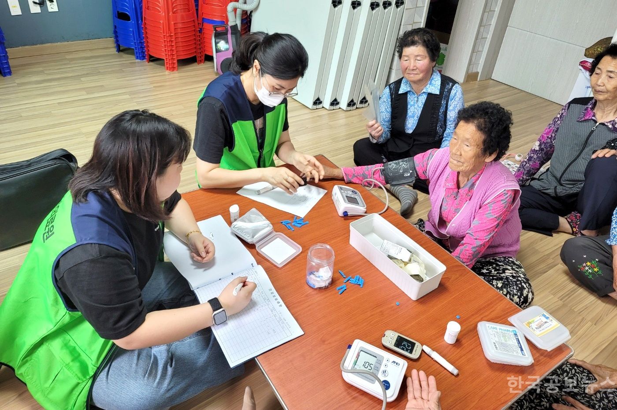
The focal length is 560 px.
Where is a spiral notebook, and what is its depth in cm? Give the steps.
Position in the image: (217, 275)
Edge pixels: (197, 222), (273, 347)
Span in pixels = sqrt((273 - 197)^2 + (347 - 222)^2) = 146 px
Actual span ≈ 41.0 cm
Distance = focal length * actual span / span in pixels = 560 * 41.0 / 146 = 157.3 cm
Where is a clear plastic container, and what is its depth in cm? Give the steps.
Position in the image: (265, 237)
Edge pixels: (239, 218), (293, 258)
Span in pixels = sqrt((293 - 239)^2 + (258 - 218)^2) = 67 px
Actual span ≈ 21.1 cm
Distance = focal length * actual span / span in pixels = 560 * 21.1 / 67 = 176.4 cm
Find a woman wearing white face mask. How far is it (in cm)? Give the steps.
Position in the image: (252, 118)
Edge pixels: (237, 186), (271, 35)
Span in pixels = sqrt((271 - 237)^2 + (186 - 35)^2) = 155 px
Actual span ≈ 55.1 cm
Distance = focal length * actual span / span in pixels = 560 * 55.1 / 155 = 199.1 cm
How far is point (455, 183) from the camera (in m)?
2.037
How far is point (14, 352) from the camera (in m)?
1.581
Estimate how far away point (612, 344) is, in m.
2.244
